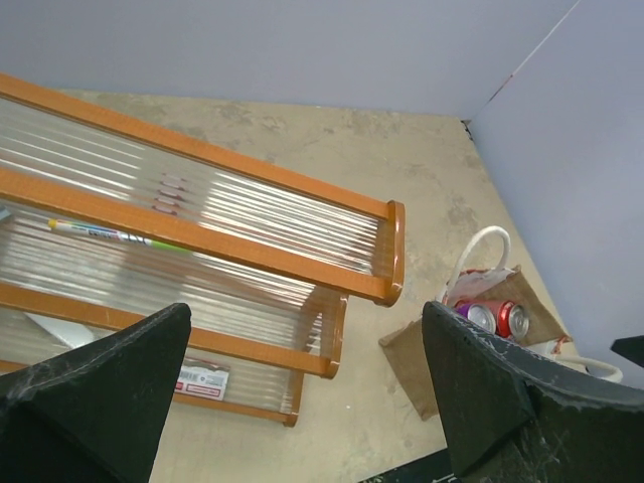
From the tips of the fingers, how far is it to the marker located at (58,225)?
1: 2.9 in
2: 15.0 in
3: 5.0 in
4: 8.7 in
2

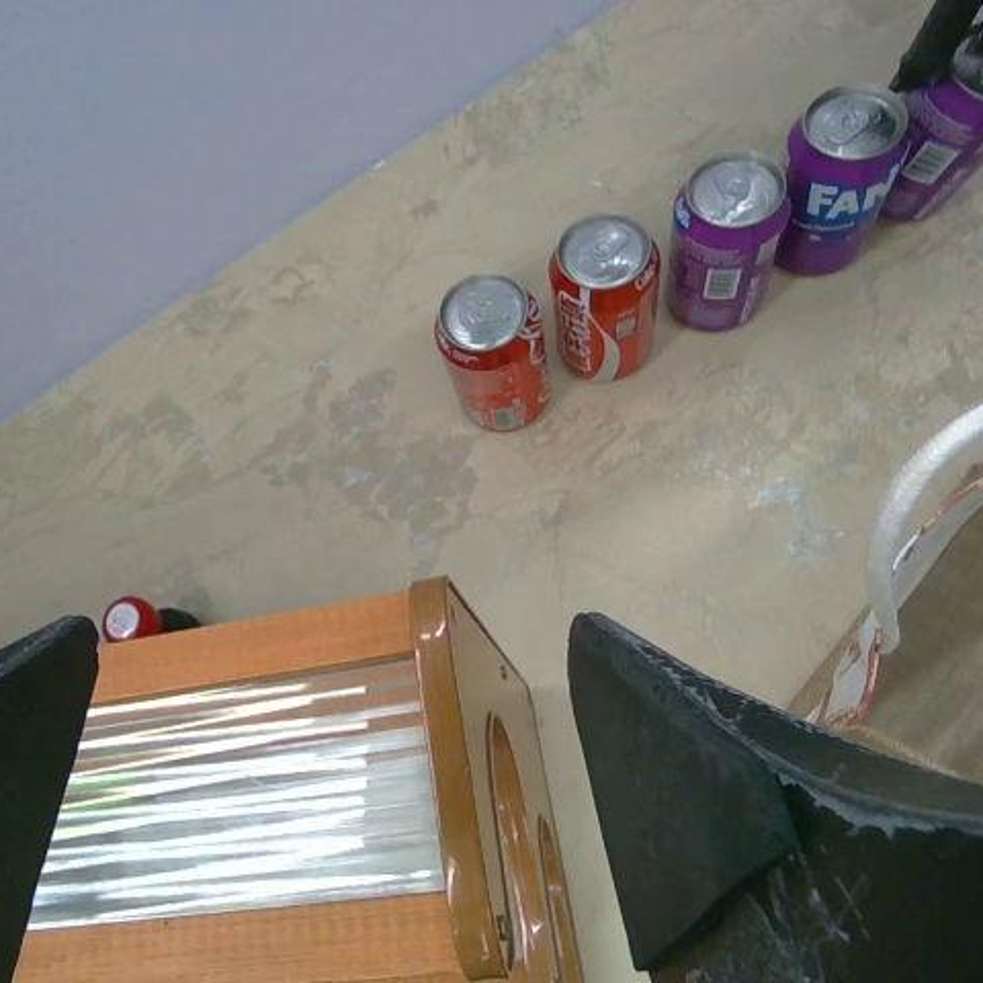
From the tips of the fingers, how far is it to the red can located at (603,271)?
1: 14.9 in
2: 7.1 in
1

